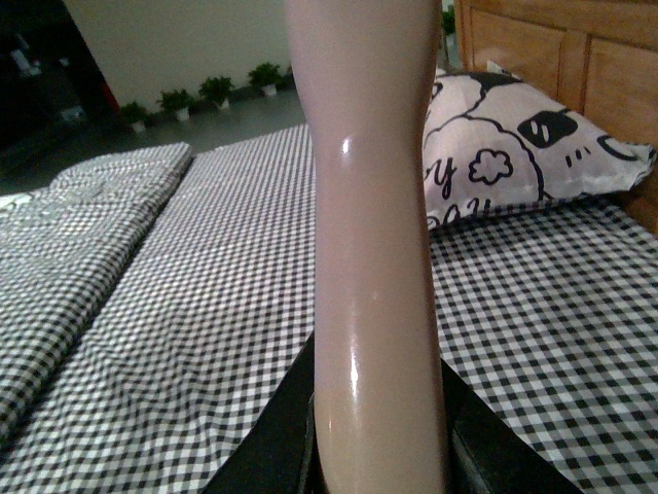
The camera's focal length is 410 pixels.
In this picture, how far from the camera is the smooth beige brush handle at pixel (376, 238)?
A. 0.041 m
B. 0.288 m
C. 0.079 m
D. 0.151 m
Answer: C
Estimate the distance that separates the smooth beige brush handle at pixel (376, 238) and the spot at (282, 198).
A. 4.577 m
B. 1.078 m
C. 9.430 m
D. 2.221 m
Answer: B
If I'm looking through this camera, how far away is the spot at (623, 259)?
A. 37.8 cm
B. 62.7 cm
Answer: B
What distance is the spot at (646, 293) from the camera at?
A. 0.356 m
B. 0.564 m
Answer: B
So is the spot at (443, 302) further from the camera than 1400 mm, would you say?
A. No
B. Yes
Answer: A
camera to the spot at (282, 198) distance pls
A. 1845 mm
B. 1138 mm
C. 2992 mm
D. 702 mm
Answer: B
